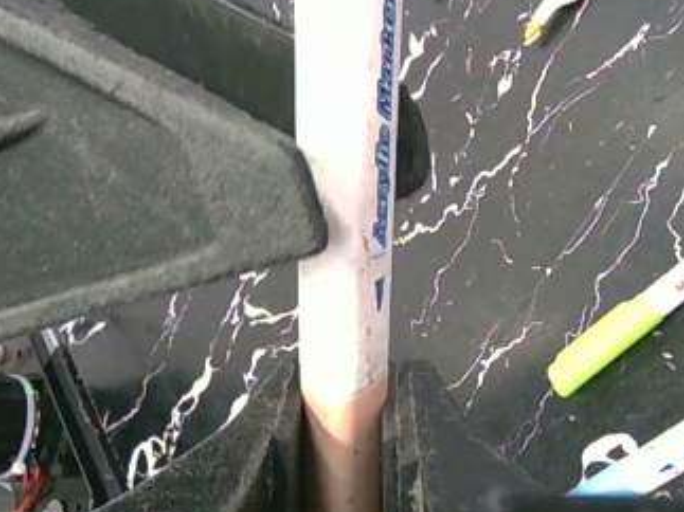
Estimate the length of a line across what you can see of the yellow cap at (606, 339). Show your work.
Physical size ≈ 4.1 cm
Edge pixels: (551, 384), (650, 305)
Size in pixels = √((650 − 551)² + (384 − 305)²) = 127 px
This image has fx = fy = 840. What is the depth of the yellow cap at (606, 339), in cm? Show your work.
Depth = focal length × physical size ÷ size in pixels = 840 × 4.1 ÷ 127 = 27.1 cm
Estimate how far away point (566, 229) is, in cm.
29.5
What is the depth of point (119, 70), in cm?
9.1
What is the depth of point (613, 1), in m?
0.30
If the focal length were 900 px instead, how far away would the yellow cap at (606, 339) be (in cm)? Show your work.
Depth = focal length × physical size ÷ size in pixels = 900 × 4.1 ÷ 127 = 29.1 cm
